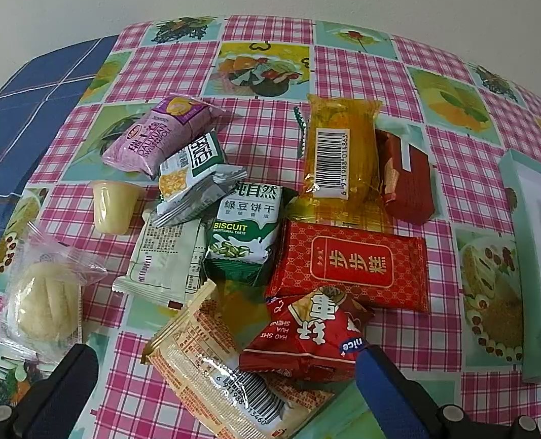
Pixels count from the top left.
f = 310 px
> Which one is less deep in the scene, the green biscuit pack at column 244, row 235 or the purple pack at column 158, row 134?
green biscuit pack
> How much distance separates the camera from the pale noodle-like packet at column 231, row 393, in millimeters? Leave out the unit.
130
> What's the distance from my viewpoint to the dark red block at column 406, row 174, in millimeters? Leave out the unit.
223
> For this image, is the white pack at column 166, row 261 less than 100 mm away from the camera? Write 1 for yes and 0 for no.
0
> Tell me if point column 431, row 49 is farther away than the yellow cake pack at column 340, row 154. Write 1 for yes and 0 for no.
1
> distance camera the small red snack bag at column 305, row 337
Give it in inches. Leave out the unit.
5.7
